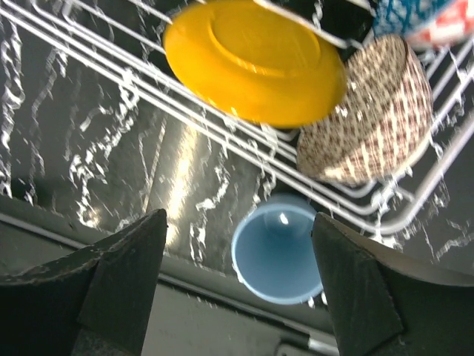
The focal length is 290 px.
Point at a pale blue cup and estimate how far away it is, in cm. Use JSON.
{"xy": [274, 259], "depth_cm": 27.6}
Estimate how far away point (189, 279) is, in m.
0.358
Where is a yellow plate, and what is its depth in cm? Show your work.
Pixel: (247, 59)
Endpoints: (173, 23), (336, 105)
Size in pixels = sqrt((336 - 173)**2 + (105 - 23)**2) = 182 px
Actual size ~ 13.6 cm
Distance = focal length * actual size / size in pixels = 290 * 13.6 / 182 = 21.7 cm
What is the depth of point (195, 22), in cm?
22.4
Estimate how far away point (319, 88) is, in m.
0.210
